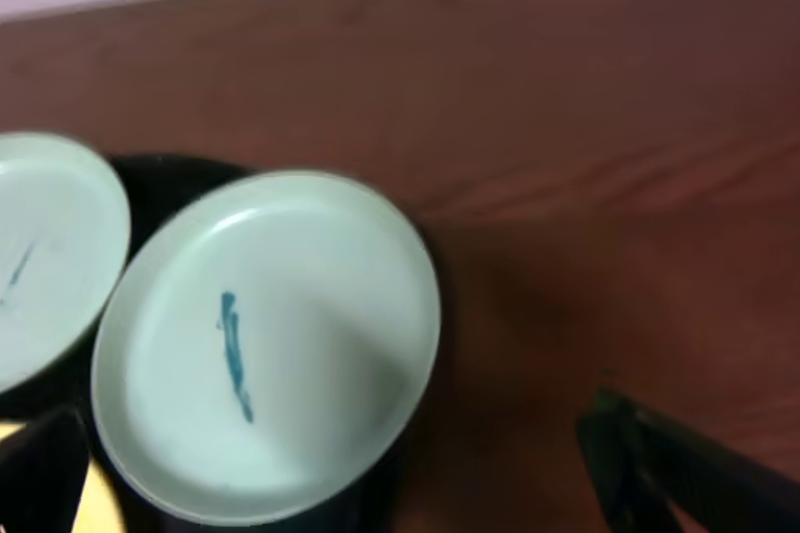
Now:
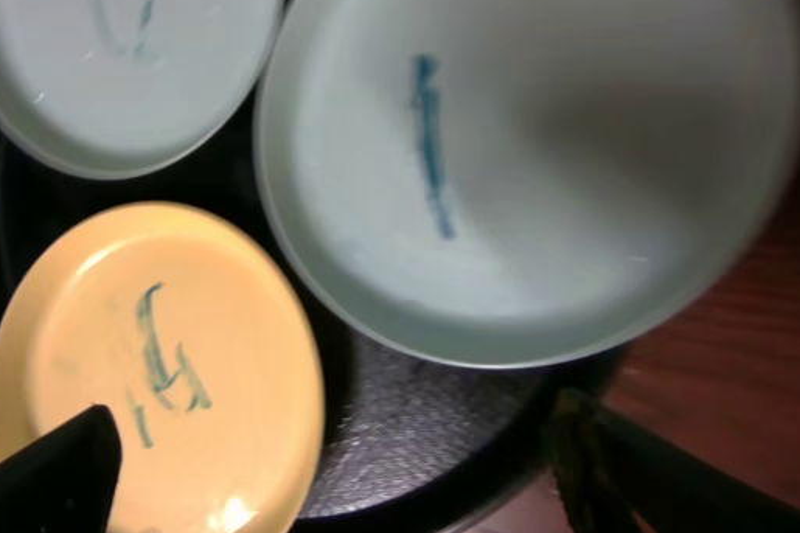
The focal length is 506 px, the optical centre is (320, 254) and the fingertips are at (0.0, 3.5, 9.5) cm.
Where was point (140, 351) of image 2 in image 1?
out of view
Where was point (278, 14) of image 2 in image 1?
[123, 269]
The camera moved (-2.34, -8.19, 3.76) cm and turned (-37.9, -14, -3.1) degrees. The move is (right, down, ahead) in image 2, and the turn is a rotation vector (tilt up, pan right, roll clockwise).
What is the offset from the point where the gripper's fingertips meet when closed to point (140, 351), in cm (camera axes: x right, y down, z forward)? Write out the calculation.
Match in image 1: out of view, so can't triangulate
Depth by eye ≈ 25.8 cm
Right of the camera = (x − centre x) × depth ÷ focal length = (140 − 320) × 25.8 ÷ 506 = -9.2 cm
Down from the camera = (y − centre y) × depth ÷ focal length = (351 − 254) × 25.8 ÷ 506 = 4.9 cm
From the fingertips = (right, down, depth) − fingertips = (-9.2, 4.9, 25.8) − (0.0, 3.5, 9.5) = (-9.2, 1.4, 16.3) cm
Is that point where the fingertips would close? no
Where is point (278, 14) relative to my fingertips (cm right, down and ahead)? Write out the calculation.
Match in image 1: (123, 269)
Lens distortion: small
With the camera's turn undone = (123, 269) rotated by (37.9, 14, 3.1) degrees = (241, -115)
Shift in y = -115 − 14 = -129 px
Pixels from centre = -115 − 254 = -369 px
Depth = (focal length × move down − pixels from centre × move ahead) ÷ shift = (506 × (-8.19) − (-369) × 3.76) ÷ (-129) = (-4144.14 − (-1387.44)) ÷ (-129) = -2756.7 ÷ (-129) = 21.4 cm
Right of the camera = (x − centre x) × depth ÷ focal length = (278 − 320) × 21.4 ÷ 506 = -1.8 cm
Down from the camera = (y − centre y) × depth ÷ focal length = (14 − 254) × 21.4 ÷ 506 = -10.2 cm
From the fingertips = (right, down, depth) − fingertips = (-1.8, -10.2, 21.4) − (0.0, 3.5, 9.5) = (-1.8, -13.7, 11.9) cm
Is that point where the fingertips would close? no
